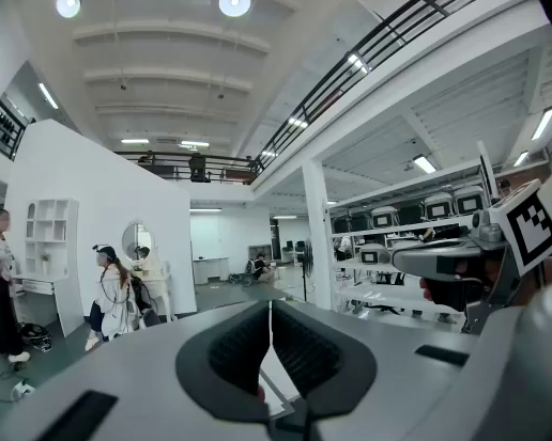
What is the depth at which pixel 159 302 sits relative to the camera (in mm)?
1760

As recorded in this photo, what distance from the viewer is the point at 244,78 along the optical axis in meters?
4.278

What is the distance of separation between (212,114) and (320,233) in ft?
19.606

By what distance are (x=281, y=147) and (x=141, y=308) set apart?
14.094 feet

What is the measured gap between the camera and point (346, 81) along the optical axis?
2074mm

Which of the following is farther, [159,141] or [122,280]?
[159,141]

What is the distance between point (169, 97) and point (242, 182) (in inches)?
156.77

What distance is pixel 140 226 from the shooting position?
2047 millimetres

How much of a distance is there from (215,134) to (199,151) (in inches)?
43.46

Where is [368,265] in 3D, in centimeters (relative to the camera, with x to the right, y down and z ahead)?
(118.0, 57.2, 188.6)

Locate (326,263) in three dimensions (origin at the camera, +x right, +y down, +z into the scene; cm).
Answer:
(78.7, 66.1, 241.7)

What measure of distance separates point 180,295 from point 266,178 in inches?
123.45

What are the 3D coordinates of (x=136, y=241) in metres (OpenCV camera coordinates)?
(-2.109, 0.331, 1.975)

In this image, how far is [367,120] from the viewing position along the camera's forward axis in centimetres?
163.8

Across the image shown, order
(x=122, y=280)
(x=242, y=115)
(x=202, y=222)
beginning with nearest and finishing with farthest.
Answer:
(x=122, y=280)
(x=202, y=222)
(x=242, y=115)

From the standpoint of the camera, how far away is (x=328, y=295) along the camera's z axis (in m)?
2.366

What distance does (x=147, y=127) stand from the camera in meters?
4.775

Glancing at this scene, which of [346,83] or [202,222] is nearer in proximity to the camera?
[346,83]

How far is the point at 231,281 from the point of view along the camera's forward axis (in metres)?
4.761

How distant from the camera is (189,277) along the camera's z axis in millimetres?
2350

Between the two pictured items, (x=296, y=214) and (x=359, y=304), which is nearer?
(x=359, y=304)

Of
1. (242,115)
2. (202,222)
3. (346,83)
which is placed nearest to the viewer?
(346,83)

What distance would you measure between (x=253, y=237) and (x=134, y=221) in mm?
4146
